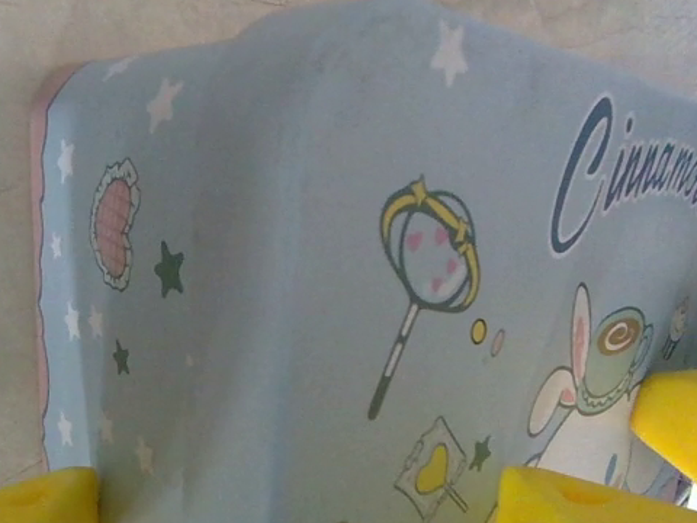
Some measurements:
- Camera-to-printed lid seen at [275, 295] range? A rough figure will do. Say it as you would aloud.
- Sixty-one millimetres
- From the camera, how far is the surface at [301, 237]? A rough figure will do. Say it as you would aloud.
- Sixty millimetres
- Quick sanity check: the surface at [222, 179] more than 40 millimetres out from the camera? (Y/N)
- Y
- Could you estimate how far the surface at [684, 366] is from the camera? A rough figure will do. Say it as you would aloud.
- One hundred sixty-four millimetres
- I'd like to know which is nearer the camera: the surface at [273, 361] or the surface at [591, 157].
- The surface at [273, 361]
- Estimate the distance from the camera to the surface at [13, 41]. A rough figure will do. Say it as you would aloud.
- Ninety-three millimetres
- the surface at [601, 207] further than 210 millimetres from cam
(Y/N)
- N
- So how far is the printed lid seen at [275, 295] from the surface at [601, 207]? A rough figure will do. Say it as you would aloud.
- Sixty-nine millimetres
